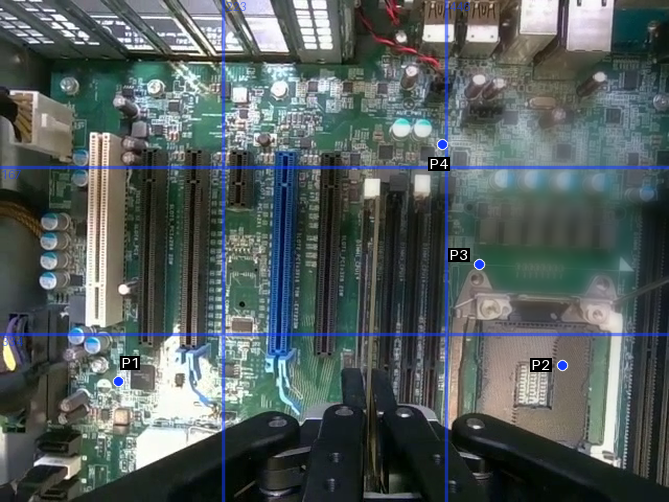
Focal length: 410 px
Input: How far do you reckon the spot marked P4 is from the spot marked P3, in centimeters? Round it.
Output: roughly 6 centimetres
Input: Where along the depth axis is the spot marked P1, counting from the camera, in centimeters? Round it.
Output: About 20 centimetres from the camera.
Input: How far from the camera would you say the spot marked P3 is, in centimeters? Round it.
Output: About 19 centimetres from the camera.
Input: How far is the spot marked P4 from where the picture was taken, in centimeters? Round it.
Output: 19 centimetres or so.
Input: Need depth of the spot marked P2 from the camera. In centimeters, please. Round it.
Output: It's roughly 18 centimetres from the lens.
